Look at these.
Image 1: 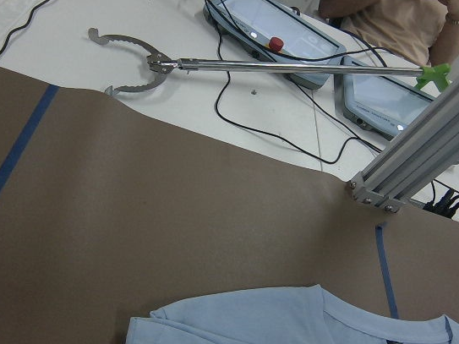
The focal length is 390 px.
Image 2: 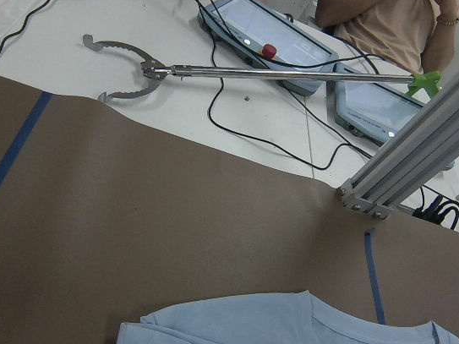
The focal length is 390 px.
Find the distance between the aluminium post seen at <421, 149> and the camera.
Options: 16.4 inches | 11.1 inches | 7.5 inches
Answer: 16.4 inches
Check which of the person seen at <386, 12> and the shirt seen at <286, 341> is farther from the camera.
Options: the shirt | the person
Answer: the person
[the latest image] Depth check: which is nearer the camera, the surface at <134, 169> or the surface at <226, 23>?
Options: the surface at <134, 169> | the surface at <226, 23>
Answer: the surface at <134, 169>
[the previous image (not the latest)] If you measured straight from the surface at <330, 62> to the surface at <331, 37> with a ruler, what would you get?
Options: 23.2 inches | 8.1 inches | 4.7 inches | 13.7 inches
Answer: 4.7 inches
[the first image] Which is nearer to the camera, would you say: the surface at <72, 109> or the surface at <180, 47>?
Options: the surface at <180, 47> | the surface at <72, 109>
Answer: the surface at <72, 109>
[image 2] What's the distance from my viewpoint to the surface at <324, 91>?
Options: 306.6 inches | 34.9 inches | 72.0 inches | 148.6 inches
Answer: 34.9 inches
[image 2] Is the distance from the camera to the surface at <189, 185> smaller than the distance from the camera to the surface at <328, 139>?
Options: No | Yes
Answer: Yes
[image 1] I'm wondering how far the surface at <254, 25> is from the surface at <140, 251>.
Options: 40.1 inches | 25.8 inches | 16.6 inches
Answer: 25.8 inches
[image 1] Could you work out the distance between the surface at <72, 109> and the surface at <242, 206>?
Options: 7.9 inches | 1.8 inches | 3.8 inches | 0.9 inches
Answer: 7.9 inches
